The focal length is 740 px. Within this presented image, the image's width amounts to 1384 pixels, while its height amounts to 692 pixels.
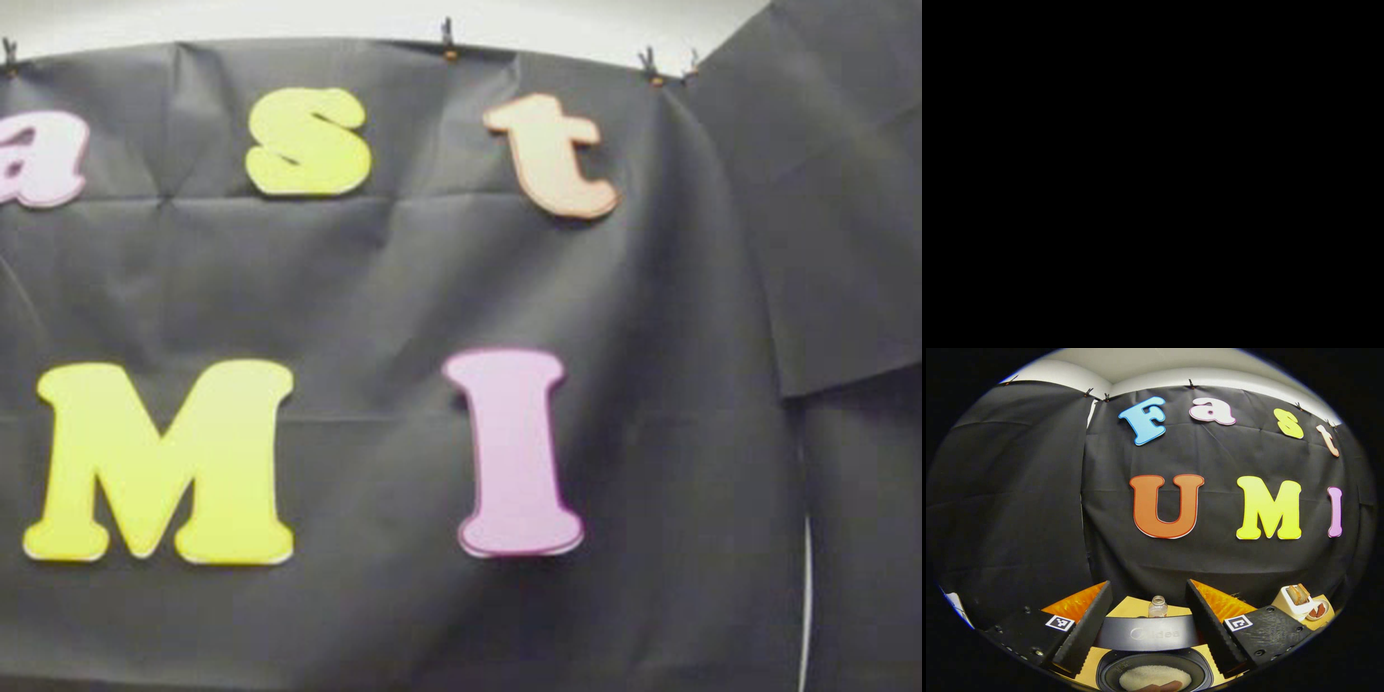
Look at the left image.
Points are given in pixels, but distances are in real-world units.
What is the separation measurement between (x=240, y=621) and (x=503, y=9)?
4.847ft

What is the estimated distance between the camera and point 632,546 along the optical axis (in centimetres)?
91.9

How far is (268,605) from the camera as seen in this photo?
79.7 centimetres

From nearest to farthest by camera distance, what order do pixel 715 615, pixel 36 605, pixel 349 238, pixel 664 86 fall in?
pixel 36 605 < pixel 715 615 < pixel 349 238 < pixel 664 86

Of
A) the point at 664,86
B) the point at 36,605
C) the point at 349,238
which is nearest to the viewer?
the point at 36,605

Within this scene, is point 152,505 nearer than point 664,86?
Yes

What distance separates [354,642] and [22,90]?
3.920 ft

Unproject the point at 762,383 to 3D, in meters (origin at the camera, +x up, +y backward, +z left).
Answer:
(-0.035, -1.046, -0.469)

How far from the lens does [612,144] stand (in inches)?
48.73

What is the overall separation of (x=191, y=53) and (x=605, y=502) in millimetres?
1088

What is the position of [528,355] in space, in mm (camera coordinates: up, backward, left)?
(-11, -999, -95)

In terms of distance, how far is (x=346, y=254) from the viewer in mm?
1052

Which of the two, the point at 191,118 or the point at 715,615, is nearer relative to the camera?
the point at 715,615

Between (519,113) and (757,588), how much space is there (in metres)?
0.924

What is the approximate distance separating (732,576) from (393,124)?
934mm

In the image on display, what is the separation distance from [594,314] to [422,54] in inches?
25.58

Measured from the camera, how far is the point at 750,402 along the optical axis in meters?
1.032

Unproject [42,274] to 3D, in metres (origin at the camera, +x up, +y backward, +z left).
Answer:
(0.148, -0.940, 0.598)

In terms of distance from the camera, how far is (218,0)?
1.514 metres

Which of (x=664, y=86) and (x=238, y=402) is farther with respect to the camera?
(x=664, y=86)

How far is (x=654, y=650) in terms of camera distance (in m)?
0.865

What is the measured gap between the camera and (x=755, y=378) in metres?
1.048

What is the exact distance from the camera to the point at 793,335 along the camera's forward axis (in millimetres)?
1036
